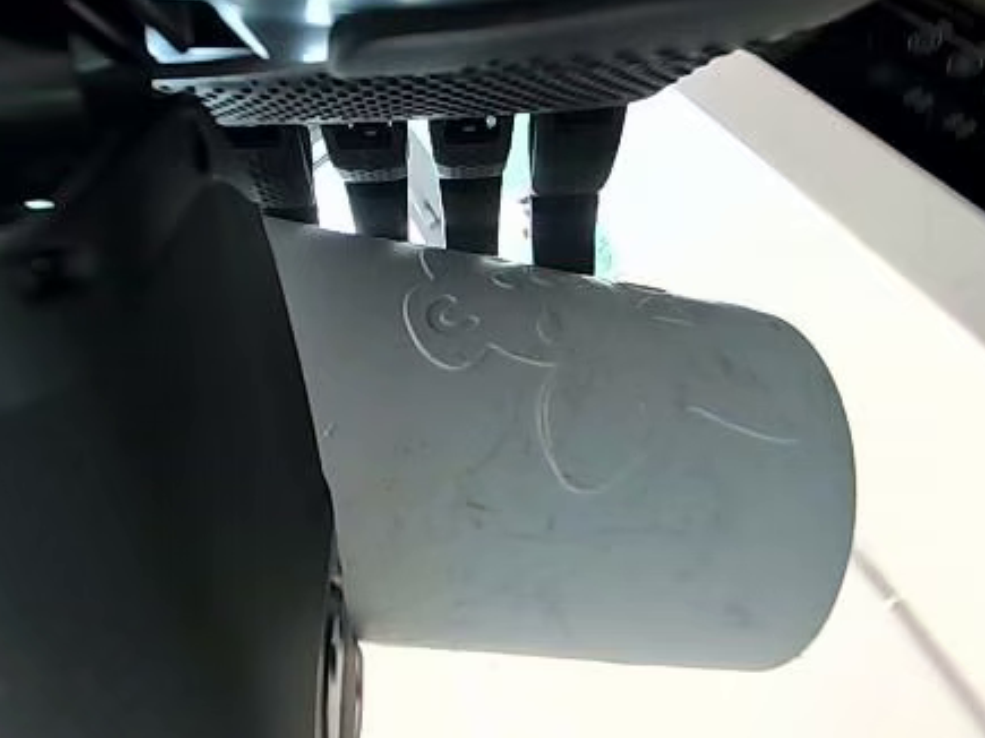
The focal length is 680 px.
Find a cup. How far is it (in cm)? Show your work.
Pixel: (592, 478)
Opposite edges: (510, 652), (577, 278)
Size in the image = √((577 − 510)² + (652 − 278)²) = 380 px
Real size ≈ 5.4 cm
Depth = focal length × real size ÷ size in the image = 680 × 5.4 ÷ 380 = 9.7 cm
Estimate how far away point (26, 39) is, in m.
0.046
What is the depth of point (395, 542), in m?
0.088
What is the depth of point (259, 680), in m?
0.061
